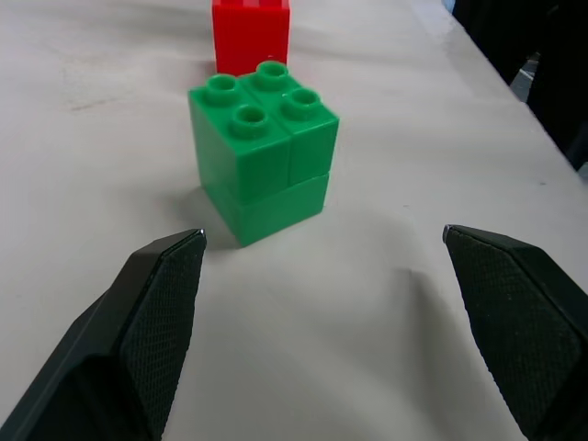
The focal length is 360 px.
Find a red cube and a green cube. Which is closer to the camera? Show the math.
Red cube: at (252, 28), depth ≈ 14.9 cm
Green cube: at (297, 107), depth ≈ 9.5 cm
Compare the depths: 9.5 < 14.9
Answer: green cube
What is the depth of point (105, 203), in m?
0.118
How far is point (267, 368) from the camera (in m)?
0.088
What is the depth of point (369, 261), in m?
0.112
